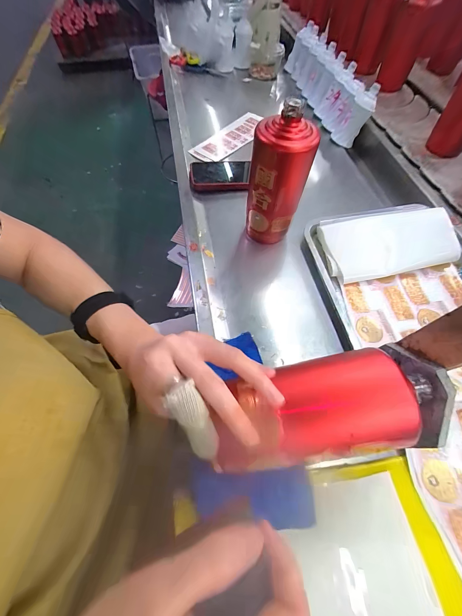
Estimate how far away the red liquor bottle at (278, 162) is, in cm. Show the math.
Edge pixels: (298, 98), (255, 241)
Physical size ≈ 22.5 cm
Apparent size = sqrt((298 - 255)^2 + (241 - 98)^2) = 149 px
Focal length ≈ 250 px
Depth = focal length * physical size / apparent size = 250 * 22.5 / 149 = 37.8 cm
